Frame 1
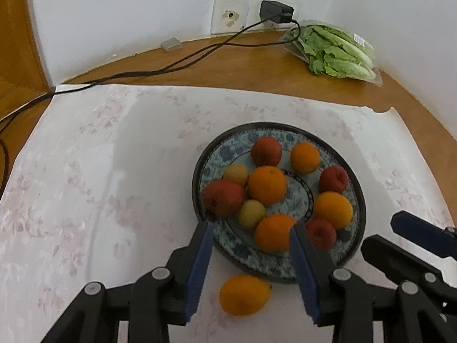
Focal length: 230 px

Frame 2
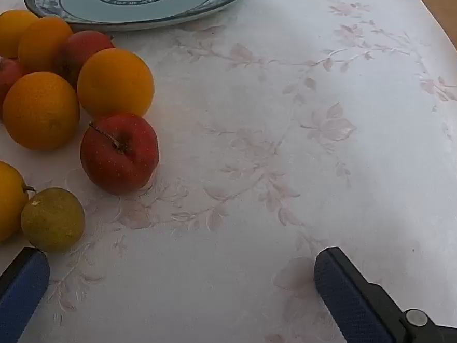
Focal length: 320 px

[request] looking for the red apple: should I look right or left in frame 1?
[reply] right
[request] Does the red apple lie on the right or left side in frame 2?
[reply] left
